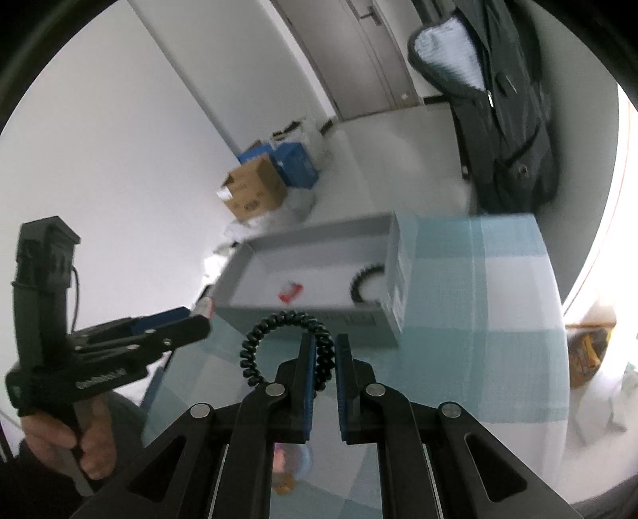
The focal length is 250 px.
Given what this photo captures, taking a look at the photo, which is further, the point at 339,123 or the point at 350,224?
the point at 339,123

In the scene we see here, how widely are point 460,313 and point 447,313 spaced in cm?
1.1

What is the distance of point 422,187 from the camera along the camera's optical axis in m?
0.983

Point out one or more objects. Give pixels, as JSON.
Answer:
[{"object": "black coiled bracelet", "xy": [285, 343]}]

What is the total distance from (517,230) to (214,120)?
4.736 ft

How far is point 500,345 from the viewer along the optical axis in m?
0.145

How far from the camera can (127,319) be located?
0.167 m

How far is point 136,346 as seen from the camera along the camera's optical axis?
0.106m

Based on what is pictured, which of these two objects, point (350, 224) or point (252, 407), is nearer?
point (252, 407)

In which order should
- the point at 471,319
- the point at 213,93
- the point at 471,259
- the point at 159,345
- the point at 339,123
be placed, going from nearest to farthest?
the point at 159,345 < the point at 471,319 < the point at 471,259 < the point at 213,93 < the point at 339,123

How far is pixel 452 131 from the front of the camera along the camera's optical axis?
4.002ft

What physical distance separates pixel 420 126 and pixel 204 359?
183.4 cm

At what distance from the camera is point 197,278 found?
1054 millimetres

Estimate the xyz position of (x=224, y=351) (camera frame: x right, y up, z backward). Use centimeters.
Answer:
(-12.2, -8.9, -26.7)

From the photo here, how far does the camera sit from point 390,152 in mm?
1310

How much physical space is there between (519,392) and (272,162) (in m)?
1.293

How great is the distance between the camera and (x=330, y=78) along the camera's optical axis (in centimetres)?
178.2

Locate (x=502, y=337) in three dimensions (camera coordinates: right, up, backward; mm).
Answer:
(134, -46, -148)
